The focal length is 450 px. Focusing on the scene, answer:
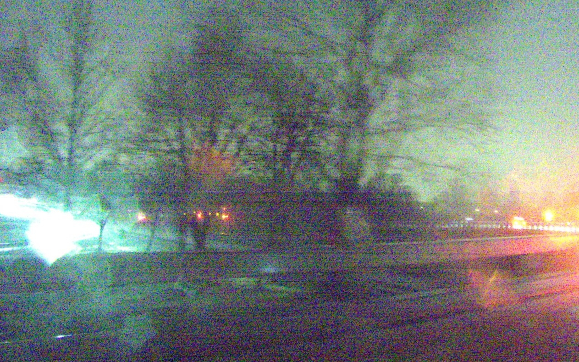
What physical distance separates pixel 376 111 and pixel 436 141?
17.7ft

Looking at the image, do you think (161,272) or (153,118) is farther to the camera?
(161,272)

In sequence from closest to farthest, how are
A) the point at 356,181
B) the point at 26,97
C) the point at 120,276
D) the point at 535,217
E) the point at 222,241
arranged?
1. the point at 222,241
2. the point at 356,181
3. the point at 26,97
4. the point at 120,276
5. the point at 535,217

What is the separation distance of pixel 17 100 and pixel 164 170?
7.27m

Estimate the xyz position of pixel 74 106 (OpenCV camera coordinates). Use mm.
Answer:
(-11611, -3886, 23950)

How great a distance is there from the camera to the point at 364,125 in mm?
13526

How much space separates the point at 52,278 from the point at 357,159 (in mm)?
19477

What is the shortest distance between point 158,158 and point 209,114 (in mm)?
9458

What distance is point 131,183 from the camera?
70.9 feet

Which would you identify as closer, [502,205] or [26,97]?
[26,97]

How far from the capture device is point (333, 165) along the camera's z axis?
1332 centimetres

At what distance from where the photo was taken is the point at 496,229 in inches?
184

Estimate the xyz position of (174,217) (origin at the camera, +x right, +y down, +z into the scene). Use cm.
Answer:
(-552, 166, 2122)

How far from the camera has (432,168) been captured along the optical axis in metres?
16.5

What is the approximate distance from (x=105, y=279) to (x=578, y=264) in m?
23.6

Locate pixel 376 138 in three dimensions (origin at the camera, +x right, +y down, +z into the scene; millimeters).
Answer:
(2406, -1132, 12914)

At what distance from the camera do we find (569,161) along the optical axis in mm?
6112

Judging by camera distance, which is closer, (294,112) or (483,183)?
(294,112)

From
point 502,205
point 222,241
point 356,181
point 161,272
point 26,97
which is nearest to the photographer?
point 222,241

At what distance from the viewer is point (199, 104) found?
1129cm

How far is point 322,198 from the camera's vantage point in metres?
12.6

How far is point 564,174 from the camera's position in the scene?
6.18m

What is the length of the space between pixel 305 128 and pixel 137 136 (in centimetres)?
991
